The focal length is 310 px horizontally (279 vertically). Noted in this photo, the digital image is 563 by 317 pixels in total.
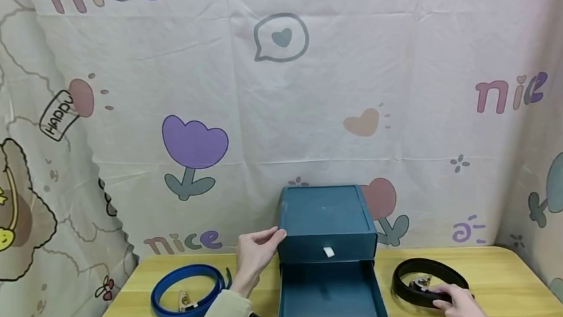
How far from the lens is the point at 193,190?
75.3 cm

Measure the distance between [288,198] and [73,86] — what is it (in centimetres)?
49.2

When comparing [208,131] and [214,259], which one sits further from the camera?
[214,259]

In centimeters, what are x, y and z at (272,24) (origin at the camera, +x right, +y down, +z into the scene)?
(-1.5, -27.2, 60.8)

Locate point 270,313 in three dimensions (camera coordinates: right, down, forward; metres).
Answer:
(-0.024, 0.360, 0.615)

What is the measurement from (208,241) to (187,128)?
1.130 feet

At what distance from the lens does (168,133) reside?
697 millimetres

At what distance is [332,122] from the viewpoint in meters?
0.686

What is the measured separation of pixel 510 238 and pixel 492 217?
147mm

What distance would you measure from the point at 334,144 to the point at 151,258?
0.603 m

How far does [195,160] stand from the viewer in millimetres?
719

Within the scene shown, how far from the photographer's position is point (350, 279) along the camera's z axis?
608mm

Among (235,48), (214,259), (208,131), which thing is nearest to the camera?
(235,48)

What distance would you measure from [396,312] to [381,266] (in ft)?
0.487

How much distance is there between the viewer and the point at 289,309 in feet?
1.809

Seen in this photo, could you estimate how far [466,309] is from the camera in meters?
0.498

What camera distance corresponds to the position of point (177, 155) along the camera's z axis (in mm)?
717

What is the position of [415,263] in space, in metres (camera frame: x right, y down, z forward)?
(0.315, 0.276, 0.683)

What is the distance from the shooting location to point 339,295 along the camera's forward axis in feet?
1.876

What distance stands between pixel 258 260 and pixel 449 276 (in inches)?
18.21

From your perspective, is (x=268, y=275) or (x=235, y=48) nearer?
(x=235, y=48)

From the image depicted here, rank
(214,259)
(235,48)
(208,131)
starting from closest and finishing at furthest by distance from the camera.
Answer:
1. (235,48)
2. (208,131)
3. (214,259)
